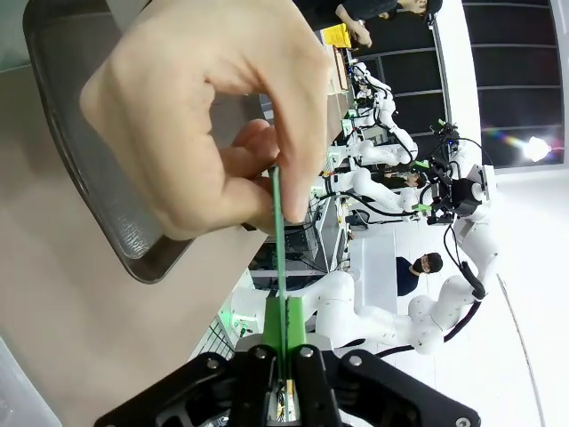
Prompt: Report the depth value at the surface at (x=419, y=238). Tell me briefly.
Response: 4.34 m or so.

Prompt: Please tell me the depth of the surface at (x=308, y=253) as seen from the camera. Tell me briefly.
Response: Approximately 2.20 m.

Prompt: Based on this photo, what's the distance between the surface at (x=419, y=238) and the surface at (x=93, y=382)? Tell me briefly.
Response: Estimated: 4.54 m.

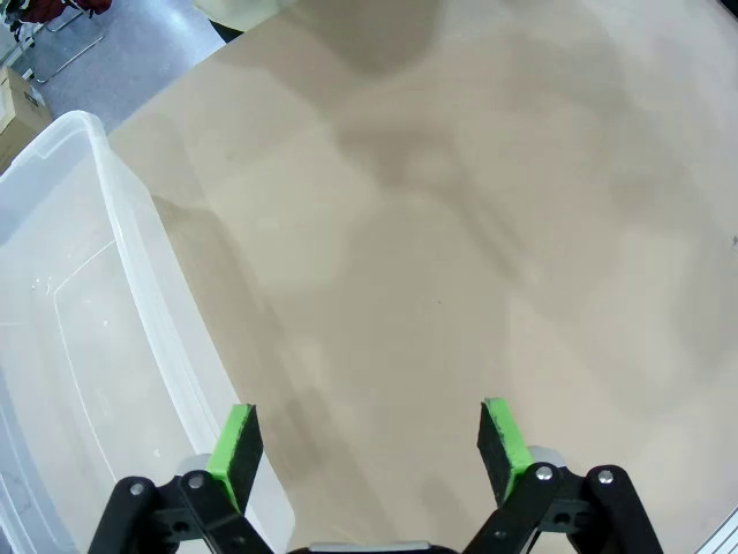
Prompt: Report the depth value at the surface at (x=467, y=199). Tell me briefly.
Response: 0.27 m or so.

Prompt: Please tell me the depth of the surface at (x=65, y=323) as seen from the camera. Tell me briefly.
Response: Approximately 0.29 m.

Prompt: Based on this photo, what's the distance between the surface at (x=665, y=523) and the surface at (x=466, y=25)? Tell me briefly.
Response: Estimated: 0.43 m.

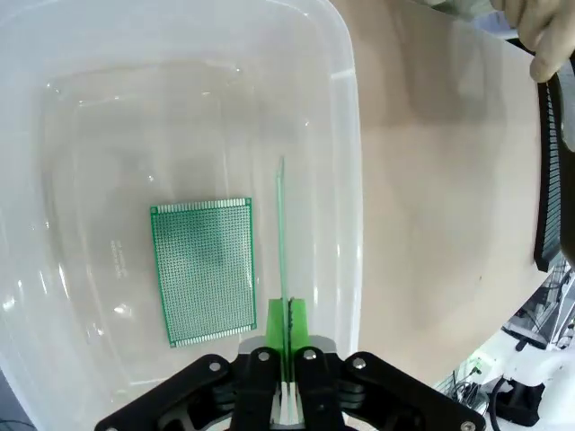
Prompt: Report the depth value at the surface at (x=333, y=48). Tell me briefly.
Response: 0.16 m or so.

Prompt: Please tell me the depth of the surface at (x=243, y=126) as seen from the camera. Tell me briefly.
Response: Approximately 0.25 m.

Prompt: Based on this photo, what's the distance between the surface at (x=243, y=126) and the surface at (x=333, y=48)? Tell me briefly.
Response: Estimated: 0.11 m.

